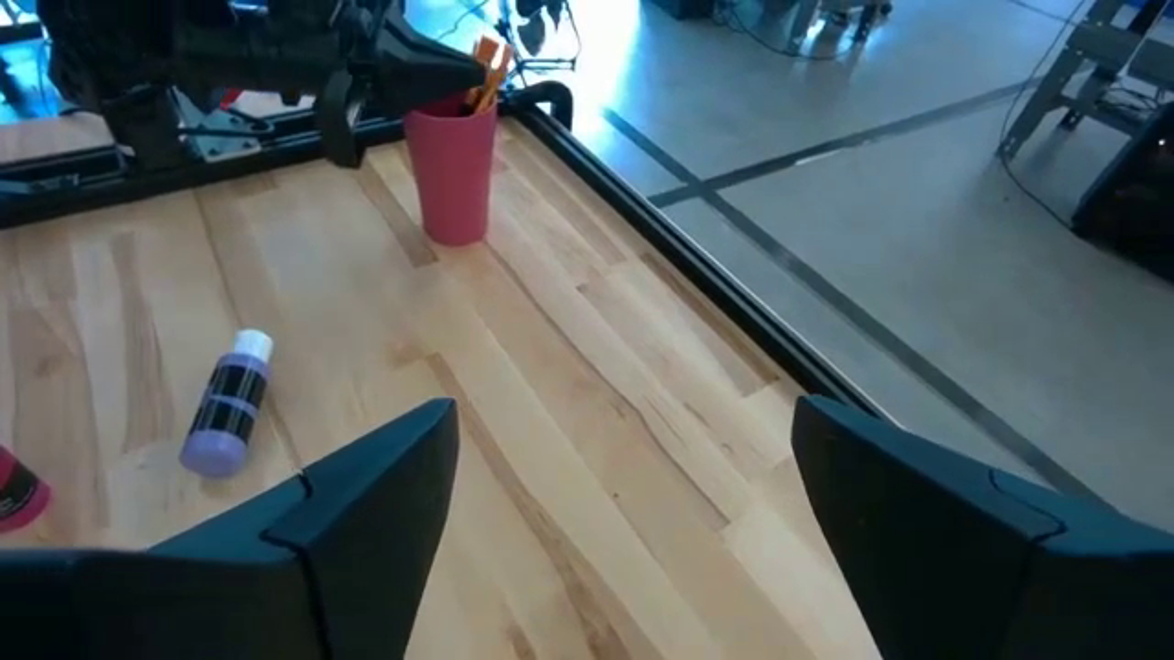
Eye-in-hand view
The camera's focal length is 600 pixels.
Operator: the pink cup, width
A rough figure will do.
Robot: 6 centimetres
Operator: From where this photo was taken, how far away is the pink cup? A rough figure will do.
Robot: 48 centimetres
